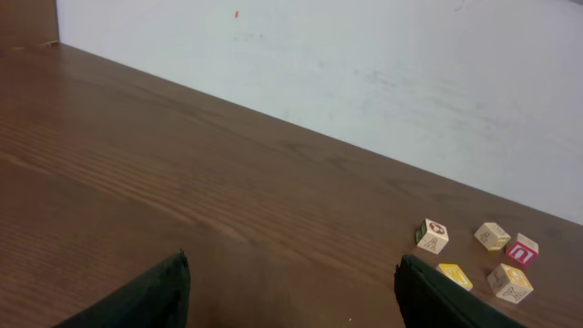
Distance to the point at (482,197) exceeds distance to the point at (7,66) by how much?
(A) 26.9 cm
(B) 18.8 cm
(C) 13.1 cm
C
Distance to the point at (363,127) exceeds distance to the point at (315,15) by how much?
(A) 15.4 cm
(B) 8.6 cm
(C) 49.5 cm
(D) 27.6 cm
B
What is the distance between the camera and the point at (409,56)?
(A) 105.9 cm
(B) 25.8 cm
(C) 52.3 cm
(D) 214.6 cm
C
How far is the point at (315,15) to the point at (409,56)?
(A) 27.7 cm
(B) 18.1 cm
B
